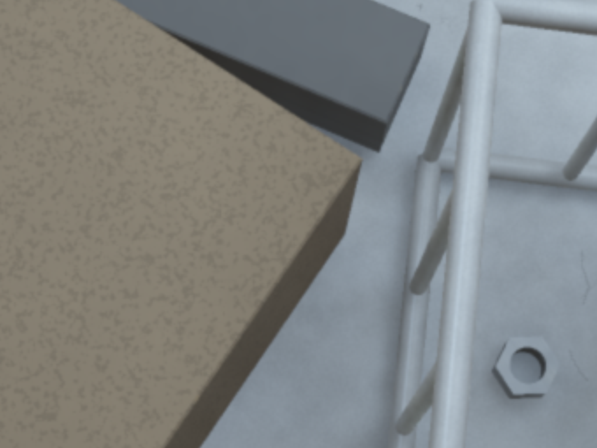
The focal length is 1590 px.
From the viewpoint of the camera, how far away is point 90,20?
1.562ft

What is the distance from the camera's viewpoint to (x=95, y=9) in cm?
47.7

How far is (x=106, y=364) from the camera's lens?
450 millimetres

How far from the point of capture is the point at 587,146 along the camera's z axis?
1.697 feet

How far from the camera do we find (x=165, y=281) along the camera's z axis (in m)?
0.456

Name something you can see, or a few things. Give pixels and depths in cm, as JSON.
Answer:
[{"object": "nut", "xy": [543, 359], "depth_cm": 53.9}, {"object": "block", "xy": [271, 25], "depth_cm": 53.8}]

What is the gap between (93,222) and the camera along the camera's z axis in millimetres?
460
